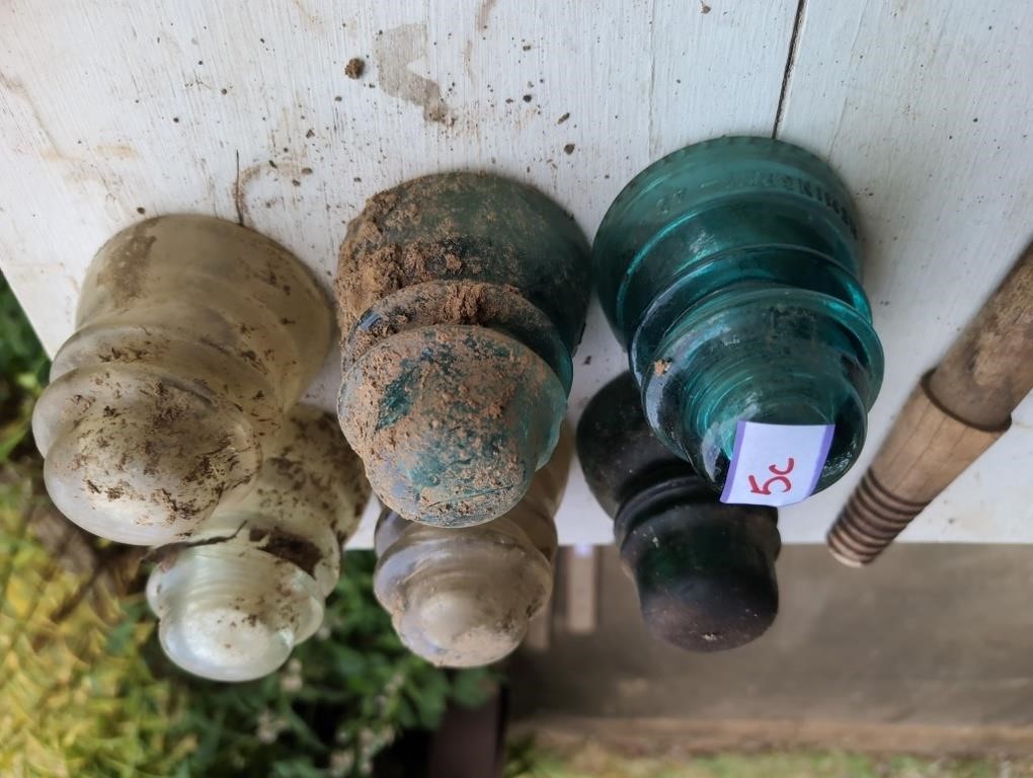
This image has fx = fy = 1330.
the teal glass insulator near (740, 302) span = 9 centimetres
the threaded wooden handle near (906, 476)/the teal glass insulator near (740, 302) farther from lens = the threaded wooden handle
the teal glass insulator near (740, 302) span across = 6 centimetres
